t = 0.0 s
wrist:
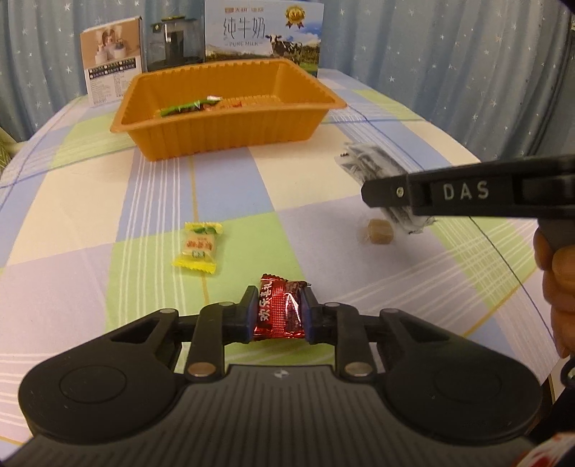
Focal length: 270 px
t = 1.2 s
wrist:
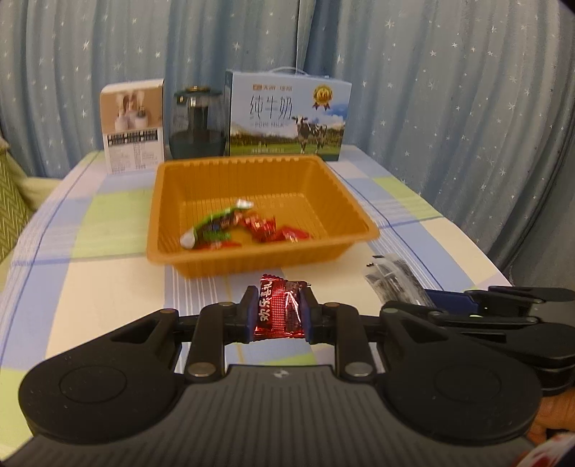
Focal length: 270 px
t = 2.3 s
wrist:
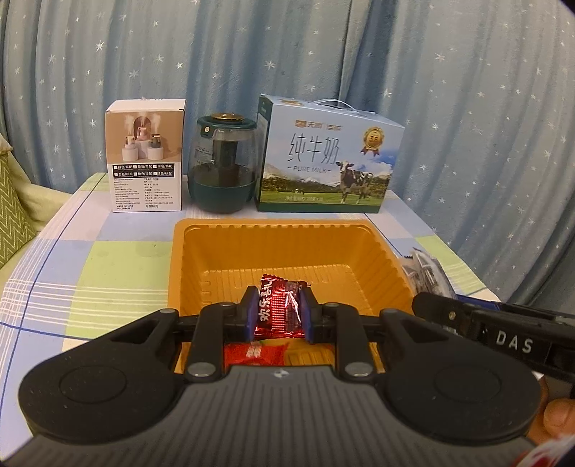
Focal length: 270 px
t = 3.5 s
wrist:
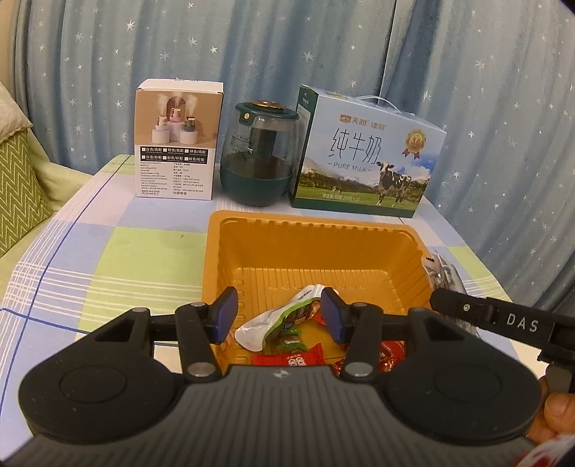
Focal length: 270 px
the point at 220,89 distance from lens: 35.9 cm
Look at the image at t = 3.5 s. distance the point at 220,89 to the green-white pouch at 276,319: 32.8 cm
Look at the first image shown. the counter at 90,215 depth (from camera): 22.3 cm
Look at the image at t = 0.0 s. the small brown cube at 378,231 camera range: 22.0 cm
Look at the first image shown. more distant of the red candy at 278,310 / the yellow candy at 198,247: the yellow candy
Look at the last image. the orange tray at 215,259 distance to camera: 24.1 cm
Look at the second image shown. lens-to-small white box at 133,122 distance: 45.0 cm
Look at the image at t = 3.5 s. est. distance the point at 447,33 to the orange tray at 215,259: 70.4 cm
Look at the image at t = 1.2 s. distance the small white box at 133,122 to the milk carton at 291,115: 33.6 cm
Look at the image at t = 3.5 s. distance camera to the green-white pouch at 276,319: 23.6 cm
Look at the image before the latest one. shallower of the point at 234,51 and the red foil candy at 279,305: the red foil candy at 279,305
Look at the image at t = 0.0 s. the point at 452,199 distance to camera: 9.3 cm
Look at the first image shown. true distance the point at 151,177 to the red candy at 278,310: 21.5 cm
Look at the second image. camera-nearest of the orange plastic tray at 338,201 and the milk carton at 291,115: the orange plastic tray
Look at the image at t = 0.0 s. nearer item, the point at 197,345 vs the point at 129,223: the point at 197,345
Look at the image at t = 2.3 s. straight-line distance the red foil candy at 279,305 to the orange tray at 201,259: 21.0 cm
